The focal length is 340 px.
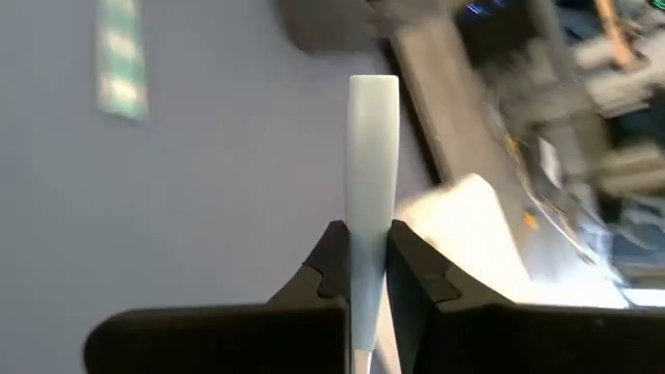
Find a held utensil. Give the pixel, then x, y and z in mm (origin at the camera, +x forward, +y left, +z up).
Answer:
(372, 165), at (94, -11, 6)

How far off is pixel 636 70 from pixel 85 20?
3.868 metres

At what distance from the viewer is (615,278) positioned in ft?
11.081

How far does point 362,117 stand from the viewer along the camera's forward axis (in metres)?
0.092

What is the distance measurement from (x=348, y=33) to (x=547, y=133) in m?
3.439

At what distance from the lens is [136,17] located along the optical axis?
0.222m

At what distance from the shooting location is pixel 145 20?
0.226 m

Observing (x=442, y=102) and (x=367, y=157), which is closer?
(x=367, y=157)

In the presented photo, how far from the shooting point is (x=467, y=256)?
30.3 cm

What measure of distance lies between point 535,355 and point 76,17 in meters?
0.267

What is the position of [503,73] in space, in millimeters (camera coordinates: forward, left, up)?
(2844, -1448, 960)

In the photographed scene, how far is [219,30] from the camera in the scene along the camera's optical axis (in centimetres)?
26.0

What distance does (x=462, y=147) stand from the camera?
2167 millimetres

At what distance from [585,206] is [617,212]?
0.249 meters

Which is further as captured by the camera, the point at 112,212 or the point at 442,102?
the point at 442,102

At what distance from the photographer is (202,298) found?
0.210 metres

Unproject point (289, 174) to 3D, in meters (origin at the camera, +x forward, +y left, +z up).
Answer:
(0.272, 0.035, 0.010)

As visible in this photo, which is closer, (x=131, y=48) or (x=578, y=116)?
(x=131, y=48)
